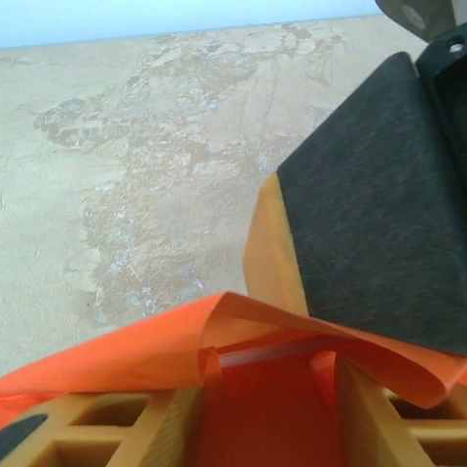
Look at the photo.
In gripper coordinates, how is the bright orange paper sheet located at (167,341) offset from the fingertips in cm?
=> Left by 1.7 centimetres / up by 2.7 centimetres / back by 2.0 centimetres.
